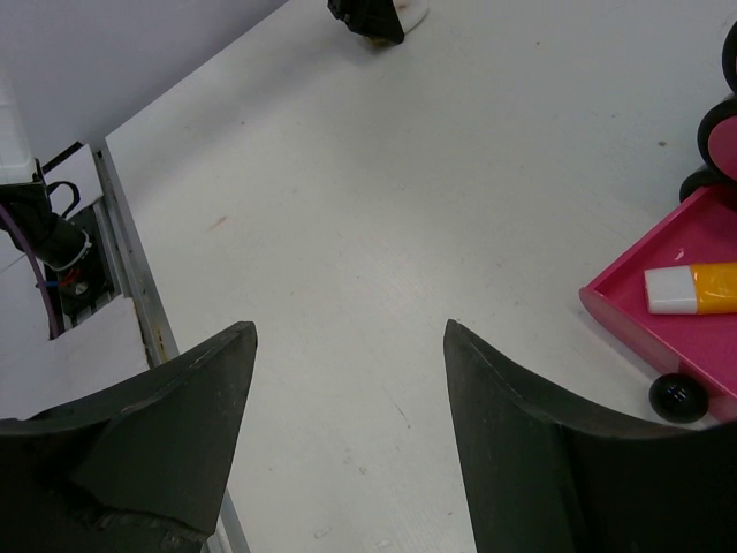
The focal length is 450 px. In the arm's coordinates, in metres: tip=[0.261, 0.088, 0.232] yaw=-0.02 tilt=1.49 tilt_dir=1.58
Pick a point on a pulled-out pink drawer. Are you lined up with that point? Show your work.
Pulled-out pink drawer: at (645, 328)
Where the gripper would land, going straight down: (458, 470)
Gap right in the image ≈ 0.132 m
Gap up in the image ≈ 0.065 m
Image right, in the arm's axes = (cos(yaw), sin(yaw)) = (cos(-0.02), sin(-0.02)) = (1.000, -0.020)
Image up, in the arm's axes = (-sin(yaw), cos(yaw)) = (0.020, 1.000)
Move = gap right × image right + gap up × image up = 0.132 × (1.000, -0.020) + 0.065 × (0.020, 1.000) = (0.133, 0.062) m
Target = tip + move = (0.261, 0.088) + (0.133, 0.062) = (0.394, 0.150) m
Distance to move = √(0.133² + 0.062²) = 0.147 m
Lined up (within 0.02 m)? 0.147 ≥ 0.02, so no
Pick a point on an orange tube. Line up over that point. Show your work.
Orange tube: at (703, 289)
Where the gripper would land, going straight down: (458, 470)
Gap right in the image ≈ 0.177 m
Gap up in the image ≈ 0.093 m
Image right, in the arm's axes = (cos(yaw), sin(yaw)) = (cos(-0.02), sin(-0.02)) = (1.000, -0.020)
Image up, in the arm's axes = (-sin(yaw), cos(yaw)) = (0.020, 1.000)
Move = gap right × image right + gap up × image up = 0.177 × (1.000, -0.020) + 0.093 × (0.020, 1.000) = (0.179, 0.089) m
Target = tip + move = (0.261, 0.088) + (0.179, 0.089) = (0.440, 0.177) m
Distance to move = √(0.179² + 0.089²) = 0.200 m
Lined up already (within 0.02 m)? 0.200 ≥ 0.02, so no
